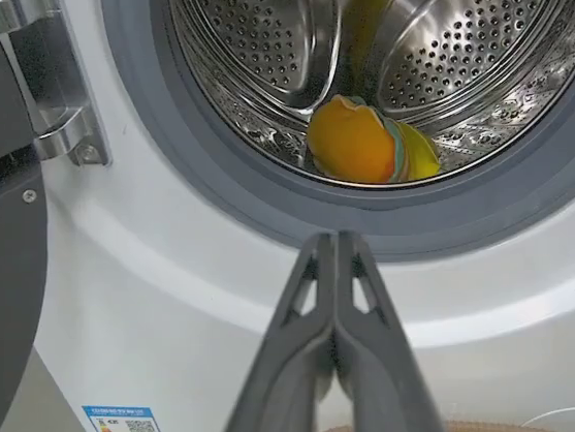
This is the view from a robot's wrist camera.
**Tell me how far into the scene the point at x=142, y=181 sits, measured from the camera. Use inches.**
Roughly 14.5 in.

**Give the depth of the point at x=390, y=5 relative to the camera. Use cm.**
The camera is 63.5 cm from the point at x=390, y=5.

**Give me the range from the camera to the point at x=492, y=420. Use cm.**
Close to 46.9 cm.

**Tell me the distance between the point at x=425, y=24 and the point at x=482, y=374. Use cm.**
Best guess: 44.7 cm.

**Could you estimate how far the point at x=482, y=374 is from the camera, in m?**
It's about 0.428 m away.

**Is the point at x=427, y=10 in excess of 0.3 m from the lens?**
yes

